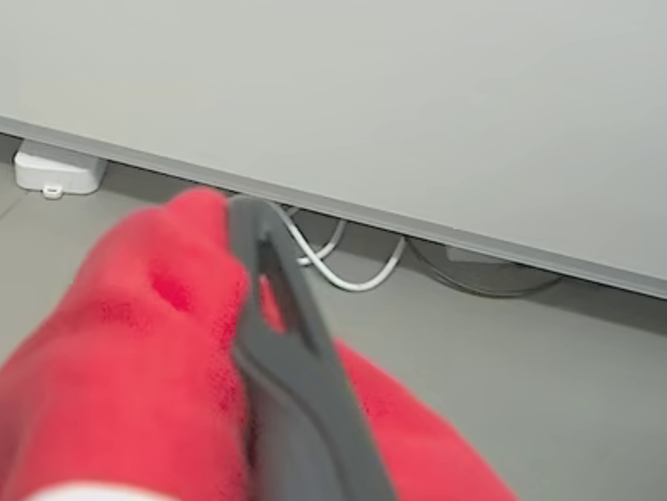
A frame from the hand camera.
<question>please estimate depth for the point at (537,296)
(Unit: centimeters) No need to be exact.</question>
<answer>82 cm</answer>
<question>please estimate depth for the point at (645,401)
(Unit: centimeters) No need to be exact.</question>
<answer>74 cm</answer>
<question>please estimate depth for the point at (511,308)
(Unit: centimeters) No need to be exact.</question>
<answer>81 cm</answer>
